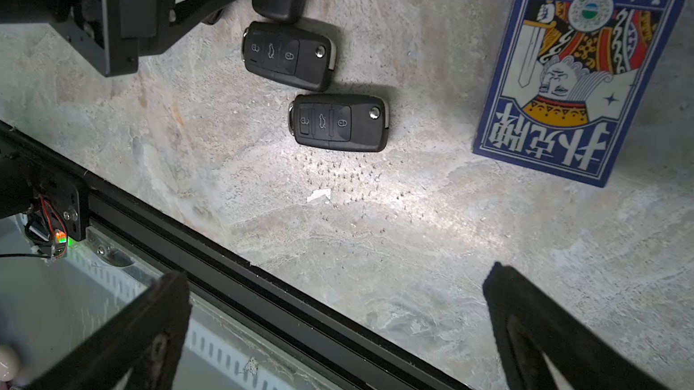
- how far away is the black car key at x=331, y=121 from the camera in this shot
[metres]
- about 0.193 m
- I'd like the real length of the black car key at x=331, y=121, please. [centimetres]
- about 6.7 cm
